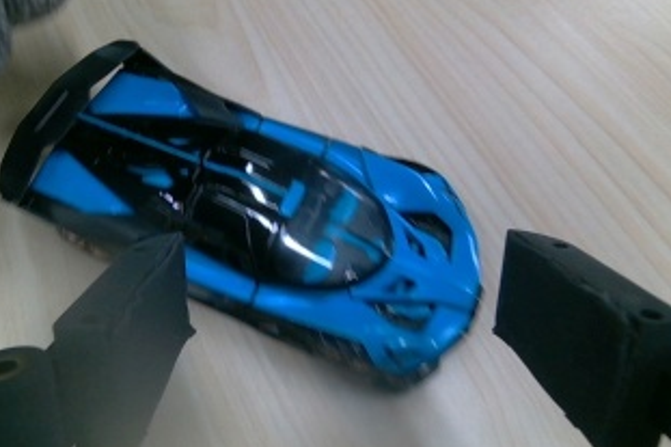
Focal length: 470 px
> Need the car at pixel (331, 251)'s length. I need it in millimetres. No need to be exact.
149 mm
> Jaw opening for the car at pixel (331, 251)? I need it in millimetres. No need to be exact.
62 mm
